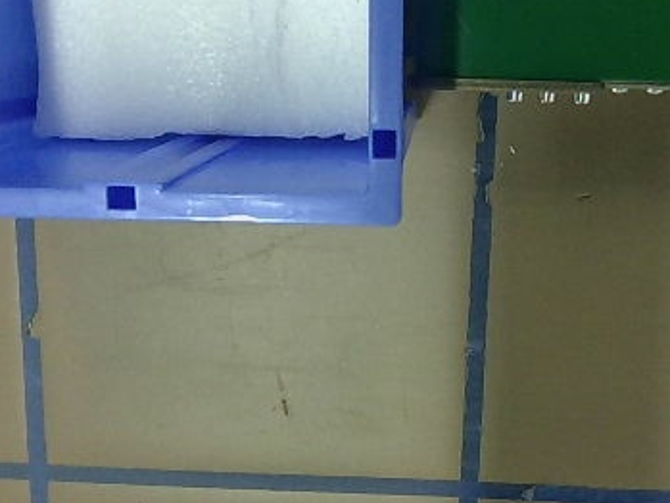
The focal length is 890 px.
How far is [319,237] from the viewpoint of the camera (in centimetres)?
46.7

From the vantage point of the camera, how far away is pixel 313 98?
419 mm

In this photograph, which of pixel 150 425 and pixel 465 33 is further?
pixel 150 425

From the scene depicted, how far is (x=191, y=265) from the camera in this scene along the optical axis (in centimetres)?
47.9

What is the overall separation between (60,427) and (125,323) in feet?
0.238

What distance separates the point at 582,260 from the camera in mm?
453

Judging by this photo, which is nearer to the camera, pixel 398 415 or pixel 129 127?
pixel 129 127

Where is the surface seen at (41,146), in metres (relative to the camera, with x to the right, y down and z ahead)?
(-0.137, -0.049, 0.430)

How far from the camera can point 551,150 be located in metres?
0.442

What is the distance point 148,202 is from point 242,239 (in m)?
0.147

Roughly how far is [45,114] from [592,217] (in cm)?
27.3

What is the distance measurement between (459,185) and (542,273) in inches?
2.51

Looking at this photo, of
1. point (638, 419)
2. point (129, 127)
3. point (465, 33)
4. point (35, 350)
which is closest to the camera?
point (465, 33)

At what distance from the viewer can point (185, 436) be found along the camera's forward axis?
0.502 metres

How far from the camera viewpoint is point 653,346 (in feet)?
1.507

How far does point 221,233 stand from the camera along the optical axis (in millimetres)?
473

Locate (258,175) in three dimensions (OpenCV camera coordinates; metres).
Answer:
(-0.030, -0.030, 0.354)

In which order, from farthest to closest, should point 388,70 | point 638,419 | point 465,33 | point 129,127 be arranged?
point 638,419
point 129,127
point 465,33
point 388,70

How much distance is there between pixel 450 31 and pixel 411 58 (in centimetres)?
1.9

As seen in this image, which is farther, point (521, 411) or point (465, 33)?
point (521, 411)

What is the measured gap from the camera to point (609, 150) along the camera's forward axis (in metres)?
0.438

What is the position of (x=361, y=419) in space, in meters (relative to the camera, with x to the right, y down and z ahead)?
(0.015, 0.091, 0.488)

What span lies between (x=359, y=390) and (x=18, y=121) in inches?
8.58
